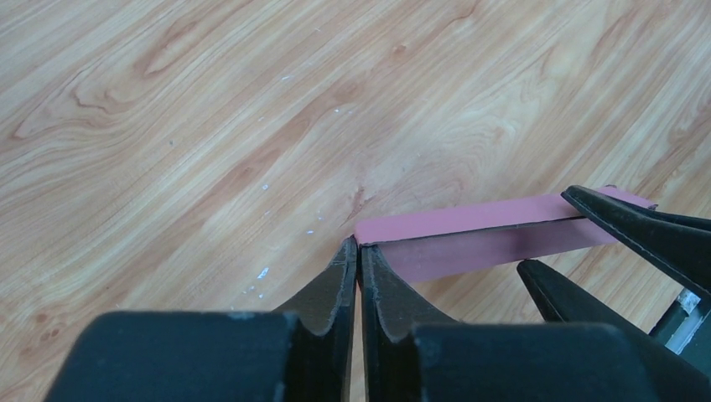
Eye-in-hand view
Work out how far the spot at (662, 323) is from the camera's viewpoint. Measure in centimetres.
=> 24.7 cm.
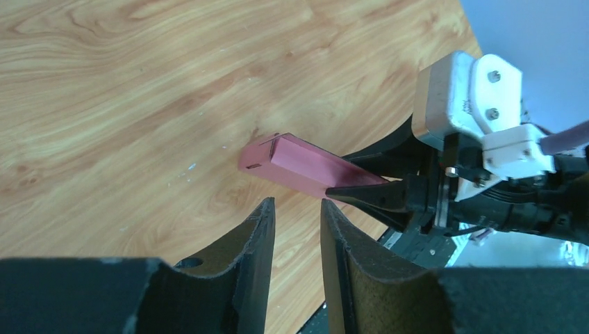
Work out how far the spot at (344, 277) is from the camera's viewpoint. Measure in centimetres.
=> 7.2 cm.
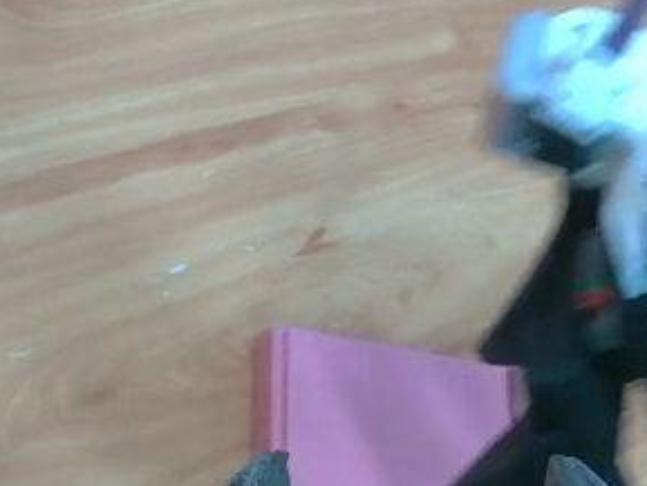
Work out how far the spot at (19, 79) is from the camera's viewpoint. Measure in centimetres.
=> 44.8 cm.
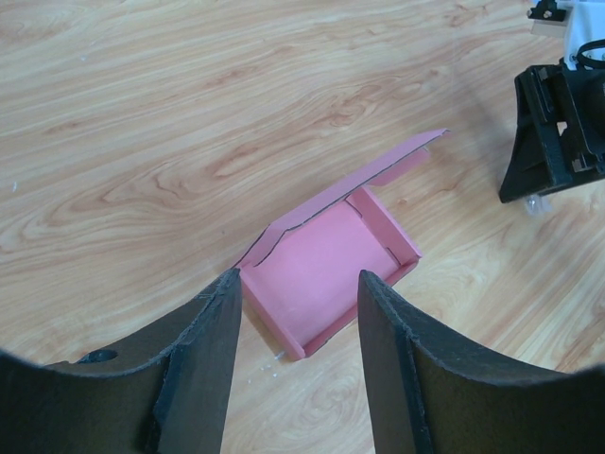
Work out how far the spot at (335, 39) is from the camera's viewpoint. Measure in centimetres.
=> 43.3 cm.
